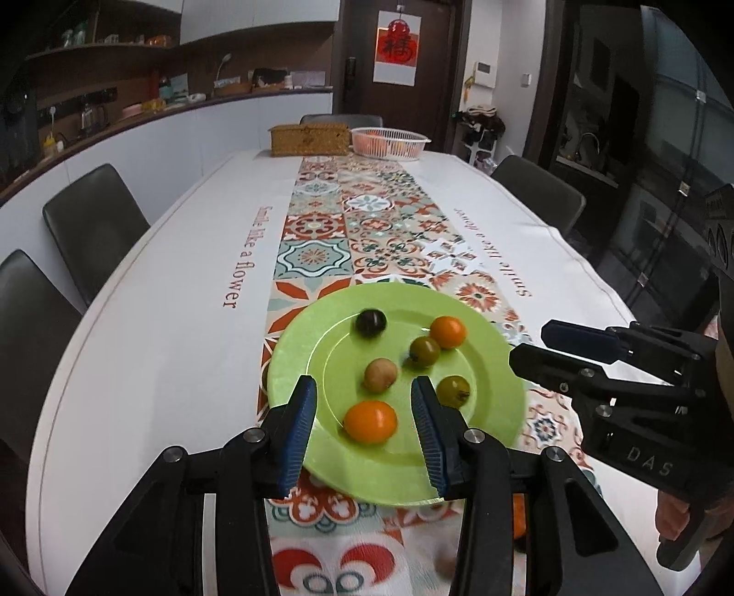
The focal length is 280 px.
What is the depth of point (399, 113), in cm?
183.4
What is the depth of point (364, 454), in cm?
18.0
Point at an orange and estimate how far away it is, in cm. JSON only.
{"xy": [370, 423], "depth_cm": 17.9}
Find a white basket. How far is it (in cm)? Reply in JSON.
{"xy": [383, 143], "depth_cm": 77.1}
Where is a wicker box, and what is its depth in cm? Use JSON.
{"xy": [289, 139], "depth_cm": 74.6}
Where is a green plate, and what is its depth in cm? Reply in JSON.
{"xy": [319, 344], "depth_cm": 24.5}
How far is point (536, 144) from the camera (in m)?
1.331
